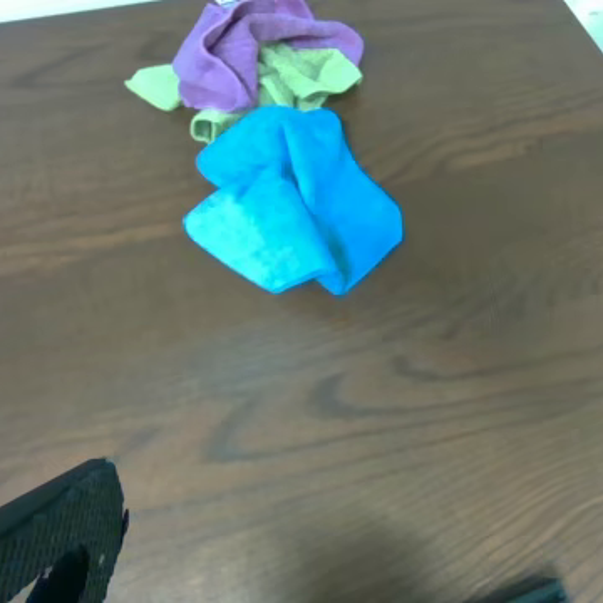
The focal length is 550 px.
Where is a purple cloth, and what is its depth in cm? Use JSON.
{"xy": [216, 59], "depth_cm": 50.6}
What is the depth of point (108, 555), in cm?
9.2
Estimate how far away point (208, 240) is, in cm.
50.4
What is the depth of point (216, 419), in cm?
45.0
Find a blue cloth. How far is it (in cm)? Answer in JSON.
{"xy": [298, 220], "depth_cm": 47.7}
